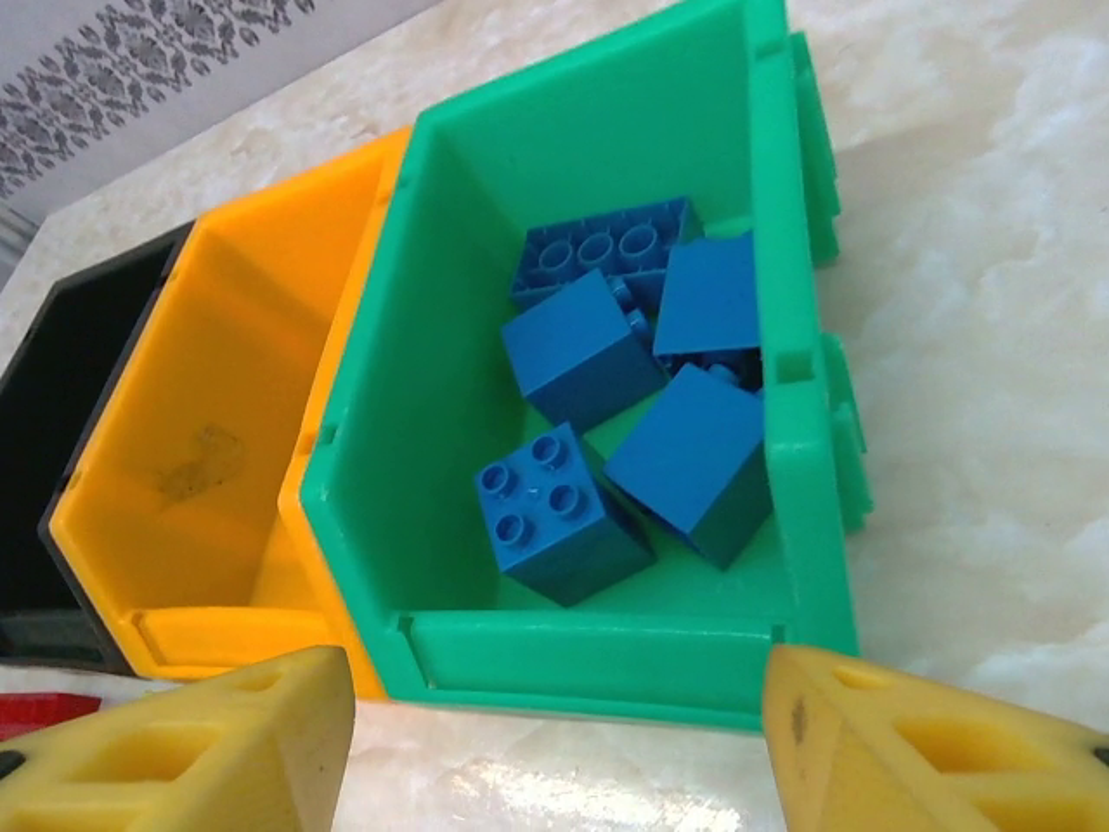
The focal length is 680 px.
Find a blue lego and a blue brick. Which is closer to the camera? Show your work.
Blue lego: pixel (564, 538), depth ≈ 17.0 cm
Blue brick: pixel (579, 347), depth ≈ 20.5 cm
Comparison: 17.0 < 20.5
Answer: blue lego
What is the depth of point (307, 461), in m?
0.170
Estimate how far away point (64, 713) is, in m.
0.291
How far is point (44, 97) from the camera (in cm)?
58.0
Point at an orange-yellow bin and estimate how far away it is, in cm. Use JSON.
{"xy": [205, 581], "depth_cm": 25.8}
